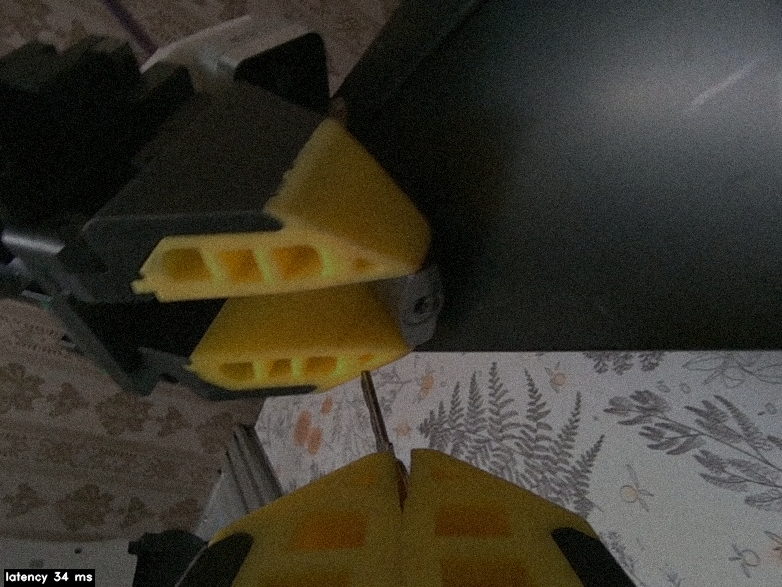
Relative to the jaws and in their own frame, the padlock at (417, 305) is 0.5 cm to the right, 1.7 cm up and 4.0 cm forward.
